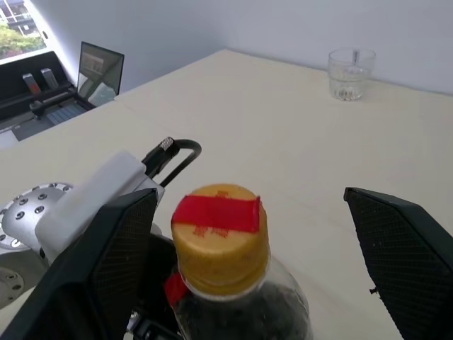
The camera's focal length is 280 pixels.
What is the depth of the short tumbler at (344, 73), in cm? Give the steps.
Real span ≈ 7.9 cm
Edges: (328, 72), (369, 76)
Span in pixels = √((369 − 328)² + (76 − 72)²) = 41 px
Distance = focal length × real span ÷ span in pixels = 280 × 7.9 ÷ 41 = 54.0 cm
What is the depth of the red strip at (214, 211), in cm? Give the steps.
Real span ≈ 2.7 cm
Edges: (175, 210), (258, 214)
Span in pixels = √((258 − 175)² + (214 − 210)²) = 83 px
Distance = focal length × real span ÷ span in pixels = 280 × 2.7 ÷ 83 = 9.1 cm
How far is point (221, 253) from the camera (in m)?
0.079
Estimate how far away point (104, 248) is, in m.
0.063
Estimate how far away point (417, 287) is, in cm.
6.7
